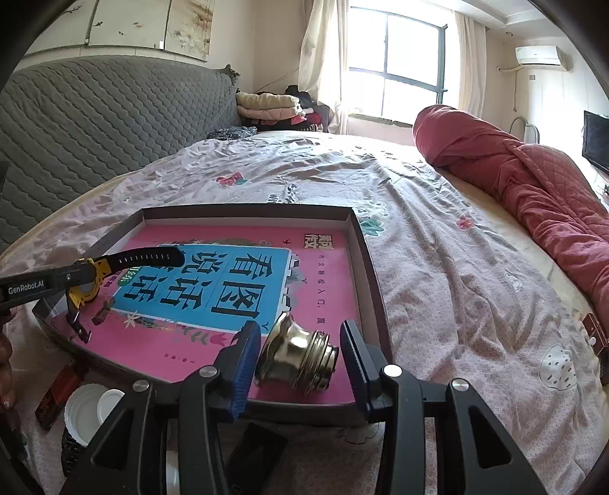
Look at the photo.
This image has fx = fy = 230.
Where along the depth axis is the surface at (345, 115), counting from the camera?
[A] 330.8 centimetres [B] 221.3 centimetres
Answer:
B
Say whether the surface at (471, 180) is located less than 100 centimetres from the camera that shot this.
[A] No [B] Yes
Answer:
B
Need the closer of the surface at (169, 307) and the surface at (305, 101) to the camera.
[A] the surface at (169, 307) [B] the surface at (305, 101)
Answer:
A
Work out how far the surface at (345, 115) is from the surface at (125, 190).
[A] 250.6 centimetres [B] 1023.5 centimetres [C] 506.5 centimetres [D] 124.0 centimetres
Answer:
A
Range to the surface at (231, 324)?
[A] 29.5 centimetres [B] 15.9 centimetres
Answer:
B
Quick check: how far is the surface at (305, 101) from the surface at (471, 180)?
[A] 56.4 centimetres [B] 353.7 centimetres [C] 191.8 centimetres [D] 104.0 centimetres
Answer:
C
